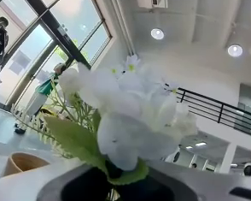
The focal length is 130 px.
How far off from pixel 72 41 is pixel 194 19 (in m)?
4.60

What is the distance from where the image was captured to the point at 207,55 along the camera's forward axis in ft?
16.41

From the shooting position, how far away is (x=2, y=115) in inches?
85.13

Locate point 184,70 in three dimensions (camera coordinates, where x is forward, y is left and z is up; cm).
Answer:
(509.5, -249.8, 121.0)

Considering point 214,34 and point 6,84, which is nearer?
point 6,84

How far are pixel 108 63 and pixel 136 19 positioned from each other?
2.47 m

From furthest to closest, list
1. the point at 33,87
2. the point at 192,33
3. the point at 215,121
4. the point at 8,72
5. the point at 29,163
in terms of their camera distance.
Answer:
the point at 192,33 → the point at 215,121 → the point at 33,87 → the point at 8,72 → the point at 29,163

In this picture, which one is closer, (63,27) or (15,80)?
(15,80)

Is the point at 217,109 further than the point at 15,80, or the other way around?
the point at 217,109

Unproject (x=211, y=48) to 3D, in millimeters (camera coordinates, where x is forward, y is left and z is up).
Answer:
(5037, -3930, 2255)

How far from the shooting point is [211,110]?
4.32 meters

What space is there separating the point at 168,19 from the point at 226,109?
4.17m

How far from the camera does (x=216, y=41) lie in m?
4.70

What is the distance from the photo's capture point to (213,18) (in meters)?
3.89

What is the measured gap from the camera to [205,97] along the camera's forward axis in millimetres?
4459

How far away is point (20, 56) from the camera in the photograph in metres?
2.36

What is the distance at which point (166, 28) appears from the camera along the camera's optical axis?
16.914 ft

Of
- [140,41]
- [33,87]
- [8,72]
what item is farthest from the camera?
[140,41]

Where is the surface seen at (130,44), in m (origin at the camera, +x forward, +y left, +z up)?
(5.439, -0.245, 2.526)

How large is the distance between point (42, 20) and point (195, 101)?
5474mm

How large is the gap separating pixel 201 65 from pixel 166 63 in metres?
1.53

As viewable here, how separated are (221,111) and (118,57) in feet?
15.35

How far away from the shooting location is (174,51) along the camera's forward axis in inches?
216.10
